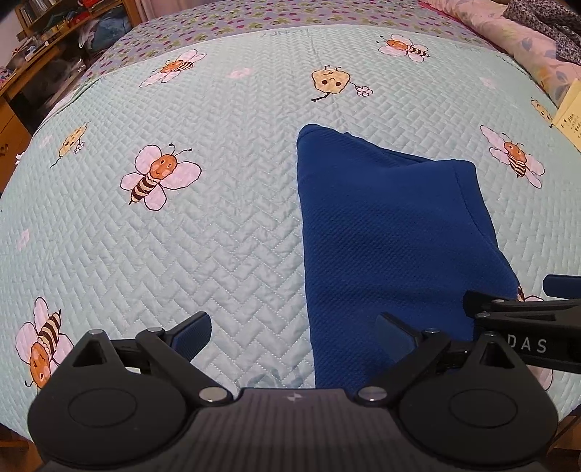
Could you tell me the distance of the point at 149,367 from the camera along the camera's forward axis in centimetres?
8.0

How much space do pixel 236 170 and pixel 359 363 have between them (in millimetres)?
268

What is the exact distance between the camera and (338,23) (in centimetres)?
60.1

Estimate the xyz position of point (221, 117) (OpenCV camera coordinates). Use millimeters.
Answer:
(-118, -217, 392)

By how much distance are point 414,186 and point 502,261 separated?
0.123 m

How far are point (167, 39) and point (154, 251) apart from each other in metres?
0.905

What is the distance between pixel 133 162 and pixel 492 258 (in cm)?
50.0

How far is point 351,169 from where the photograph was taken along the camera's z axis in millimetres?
279

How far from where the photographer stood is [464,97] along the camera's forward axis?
402 millimetres

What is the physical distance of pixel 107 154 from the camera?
0.387 meters

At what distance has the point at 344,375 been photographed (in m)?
0.200

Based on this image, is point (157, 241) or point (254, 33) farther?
point (254, 33)

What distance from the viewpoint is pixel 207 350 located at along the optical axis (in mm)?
242

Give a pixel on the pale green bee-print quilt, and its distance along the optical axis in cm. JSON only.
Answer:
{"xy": [203, 232], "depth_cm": 29.7}

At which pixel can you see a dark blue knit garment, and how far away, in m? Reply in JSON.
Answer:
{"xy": [392, 232], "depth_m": 0.238}

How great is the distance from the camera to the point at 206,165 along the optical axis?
0.345m

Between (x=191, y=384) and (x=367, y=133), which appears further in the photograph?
(x=367, y=133)

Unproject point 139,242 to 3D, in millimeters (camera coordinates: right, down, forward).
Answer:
(-192, -12, 299)

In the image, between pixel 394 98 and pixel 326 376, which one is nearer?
pixel 326 376
